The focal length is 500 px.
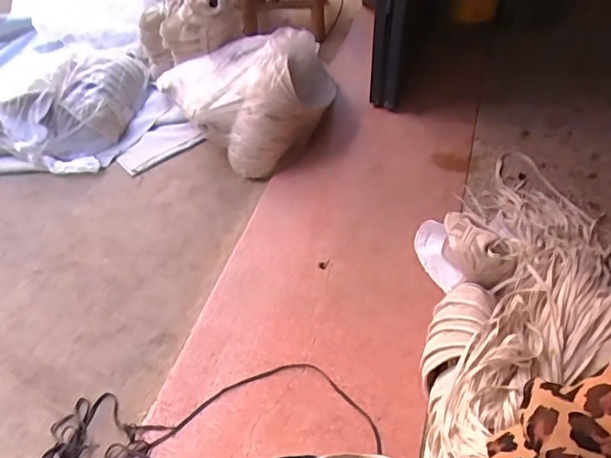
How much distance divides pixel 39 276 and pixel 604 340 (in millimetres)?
1201

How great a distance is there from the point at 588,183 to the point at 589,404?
1262mm

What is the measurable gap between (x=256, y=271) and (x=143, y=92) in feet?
2.750

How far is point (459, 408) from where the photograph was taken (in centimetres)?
73.0

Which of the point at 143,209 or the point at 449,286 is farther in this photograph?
the point at 143,209

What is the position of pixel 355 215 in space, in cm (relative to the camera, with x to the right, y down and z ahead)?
(12.1, -3.4, 122.0)

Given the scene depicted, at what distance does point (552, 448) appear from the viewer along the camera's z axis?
0.945 feet

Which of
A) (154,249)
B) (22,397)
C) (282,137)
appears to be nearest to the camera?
(22,397)

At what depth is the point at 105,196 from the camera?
1.376 m

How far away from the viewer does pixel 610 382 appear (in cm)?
30.0

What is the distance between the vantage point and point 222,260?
116.2 centimetres

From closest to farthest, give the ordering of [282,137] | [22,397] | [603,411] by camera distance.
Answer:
[603,411], [22,397], [282,137]

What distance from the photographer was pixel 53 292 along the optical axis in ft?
3.826

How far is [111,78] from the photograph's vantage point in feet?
5.078

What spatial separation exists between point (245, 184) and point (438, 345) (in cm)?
70.6

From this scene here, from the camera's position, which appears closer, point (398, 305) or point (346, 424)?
point (346, 424)

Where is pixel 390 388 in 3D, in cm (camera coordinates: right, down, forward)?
(16.3, 30.5, 95.9)

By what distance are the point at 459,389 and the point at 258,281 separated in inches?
20.39

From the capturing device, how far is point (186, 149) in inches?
57.62

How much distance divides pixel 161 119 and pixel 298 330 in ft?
2.837

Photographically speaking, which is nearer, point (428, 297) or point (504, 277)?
point (504, 277)

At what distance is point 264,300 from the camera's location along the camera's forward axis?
1.130 metres

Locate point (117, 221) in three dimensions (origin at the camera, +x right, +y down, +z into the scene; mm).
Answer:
(-487, -21, 1298)
